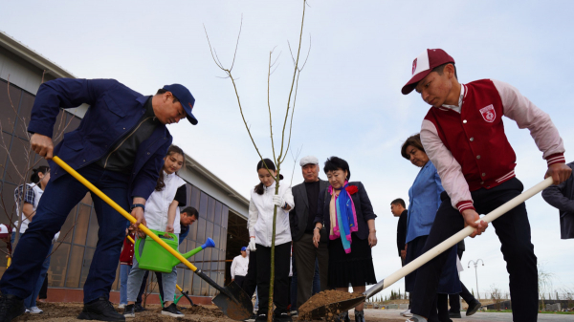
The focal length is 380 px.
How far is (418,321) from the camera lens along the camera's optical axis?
2439 millimetres

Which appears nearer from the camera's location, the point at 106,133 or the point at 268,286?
the point at 106,133

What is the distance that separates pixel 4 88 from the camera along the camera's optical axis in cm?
929

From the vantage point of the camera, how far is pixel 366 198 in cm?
453

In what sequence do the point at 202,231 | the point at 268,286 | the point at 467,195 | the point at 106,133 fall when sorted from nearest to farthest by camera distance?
the point at 467,195, the point at 106,133, the point at 268,286, the point at 202,231

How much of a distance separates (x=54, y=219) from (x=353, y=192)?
3.00 m

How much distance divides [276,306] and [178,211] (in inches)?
72.0

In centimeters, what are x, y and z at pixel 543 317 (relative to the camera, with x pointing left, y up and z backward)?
(-357, -218, -532)

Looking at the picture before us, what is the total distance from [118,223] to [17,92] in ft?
29.0

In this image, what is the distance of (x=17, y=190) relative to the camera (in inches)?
197

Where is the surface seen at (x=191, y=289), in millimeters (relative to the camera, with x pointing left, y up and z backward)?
(4015, -5408, -16156)

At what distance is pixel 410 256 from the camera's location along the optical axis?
4020mm

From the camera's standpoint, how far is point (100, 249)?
9.36 feet

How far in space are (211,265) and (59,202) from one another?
16316 millimetres

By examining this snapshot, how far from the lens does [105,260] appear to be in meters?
2.84

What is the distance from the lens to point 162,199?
461 centimetres

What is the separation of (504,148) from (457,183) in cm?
39

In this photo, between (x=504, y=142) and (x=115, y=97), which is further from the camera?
(x=115, y=97)

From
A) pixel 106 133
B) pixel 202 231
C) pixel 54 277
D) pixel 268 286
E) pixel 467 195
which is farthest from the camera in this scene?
pixel 202 231

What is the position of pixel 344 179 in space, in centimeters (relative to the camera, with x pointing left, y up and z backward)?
(-71, -22, -467)

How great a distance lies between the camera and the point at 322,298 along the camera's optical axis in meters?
3.01

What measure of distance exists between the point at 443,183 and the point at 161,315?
119 inches
